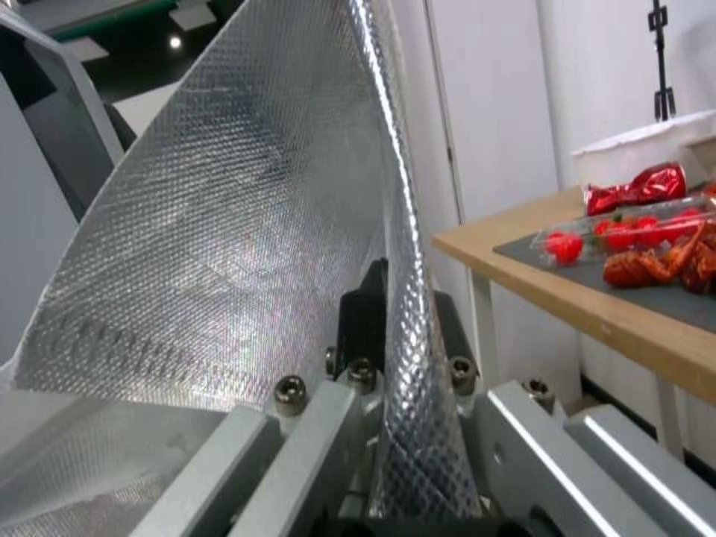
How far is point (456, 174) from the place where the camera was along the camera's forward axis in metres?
1.345

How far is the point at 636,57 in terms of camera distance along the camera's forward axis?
96.2 cm

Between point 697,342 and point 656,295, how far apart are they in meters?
0.084

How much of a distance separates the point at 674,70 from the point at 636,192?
1.830 ft

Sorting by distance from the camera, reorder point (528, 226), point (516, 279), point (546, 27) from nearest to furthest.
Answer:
point (516, 279) → point (528, 226) → point (546, 27)

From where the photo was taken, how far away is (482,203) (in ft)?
4.468

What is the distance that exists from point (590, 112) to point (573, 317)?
1.038m

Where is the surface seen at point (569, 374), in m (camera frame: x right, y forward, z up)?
(0.867, 1.495, -0.312)

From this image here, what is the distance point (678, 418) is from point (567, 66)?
2.925 feet

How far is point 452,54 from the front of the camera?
1279 millimetres

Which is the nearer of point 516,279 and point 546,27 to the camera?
point 516,279

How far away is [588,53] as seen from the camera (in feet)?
3.671

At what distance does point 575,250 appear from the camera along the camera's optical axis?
45.7 centimetres

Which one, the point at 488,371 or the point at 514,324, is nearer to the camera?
the point at 488,371

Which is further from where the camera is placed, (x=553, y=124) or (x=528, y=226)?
(x=553, y=124)

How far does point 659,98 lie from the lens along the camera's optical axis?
78.1 cm

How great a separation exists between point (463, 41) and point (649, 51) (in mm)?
551

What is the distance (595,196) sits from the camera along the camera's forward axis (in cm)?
58.2

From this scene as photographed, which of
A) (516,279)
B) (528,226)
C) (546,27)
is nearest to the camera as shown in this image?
(516,279)

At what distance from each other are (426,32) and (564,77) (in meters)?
0.493

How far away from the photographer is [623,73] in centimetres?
101.4

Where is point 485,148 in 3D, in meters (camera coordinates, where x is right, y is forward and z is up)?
(0.462, 1.333, 0.347)

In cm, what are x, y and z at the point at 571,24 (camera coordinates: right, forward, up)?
(68.6, 116.1, 60.7)
